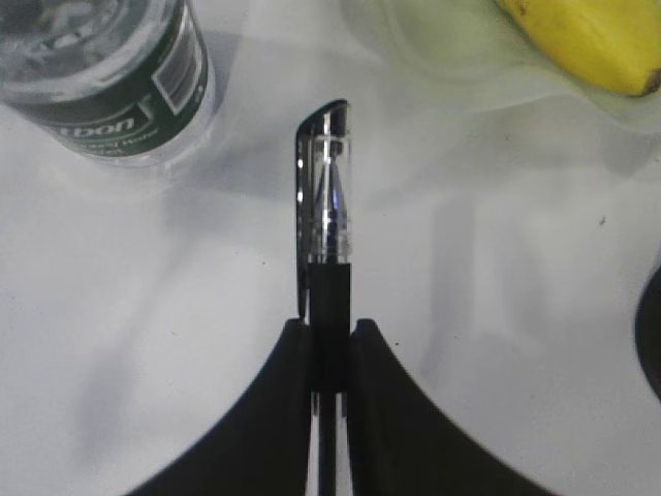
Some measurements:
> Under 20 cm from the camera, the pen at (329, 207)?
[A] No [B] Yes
B
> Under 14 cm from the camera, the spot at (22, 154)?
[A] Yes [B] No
B
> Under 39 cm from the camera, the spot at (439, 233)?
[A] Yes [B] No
A
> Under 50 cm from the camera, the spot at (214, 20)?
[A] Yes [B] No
A
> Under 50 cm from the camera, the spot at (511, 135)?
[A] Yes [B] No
A
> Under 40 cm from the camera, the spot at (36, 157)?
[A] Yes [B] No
A
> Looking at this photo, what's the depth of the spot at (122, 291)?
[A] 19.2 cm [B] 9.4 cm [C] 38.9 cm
A
